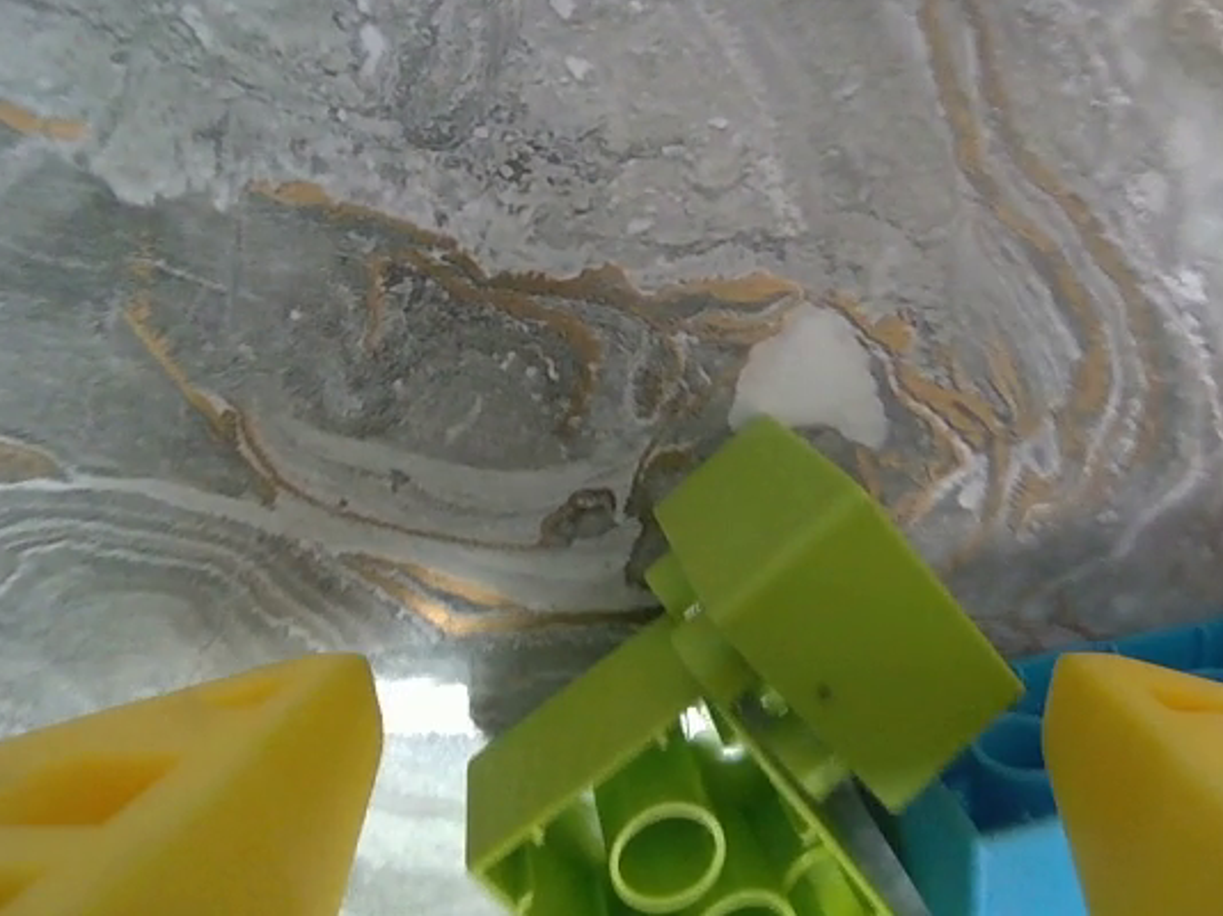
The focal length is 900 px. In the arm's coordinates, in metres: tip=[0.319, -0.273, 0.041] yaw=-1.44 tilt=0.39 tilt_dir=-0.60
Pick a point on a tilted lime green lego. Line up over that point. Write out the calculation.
Tilted lime green lego: at (807, 591)
Spot straight below the gripper: (707, 700)
Offset right in the picture: about 0.007 m
Offset up in the picture: about 0.014 m
Picture right, in the arm's axes = (cos(yaw), sin(yaw)) = (cos(-1.44), sin(-1.44)) = (0.130, -0.991)
Picture up, in the arm's axes = (-sin(yaw), cos(yaw)) = (0.991, 0.130)
Move = offset right * picture right + offset up * picture up = 0.007 * (0.130, -0.991) + 0.014 * (0.991, 0.130) = (0.015, -0.005) m
Target = tip + move = (0.319, -0.273) + (0.015, -0.005) = (0.334, -0.278) m
Distance to move = sqrt(0.015^2 + (-0.005)^2) = 0.016 m
Already lined up (within 0.02 m)? 0.016 < 0.02, so yes
